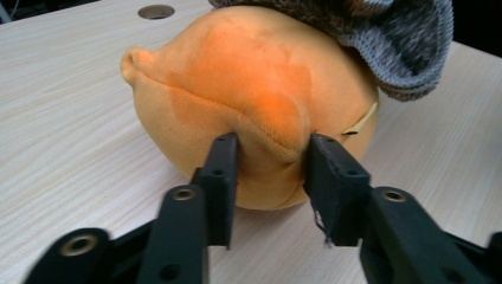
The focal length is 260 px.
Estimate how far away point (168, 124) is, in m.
0.118
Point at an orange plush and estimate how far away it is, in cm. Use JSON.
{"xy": [253, 77], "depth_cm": 11.7}
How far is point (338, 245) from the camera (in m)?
0.082
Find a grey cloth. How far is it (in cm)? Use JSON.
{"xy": [398, 31], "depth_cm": 14.3}
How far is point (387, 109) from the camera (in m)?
0.245
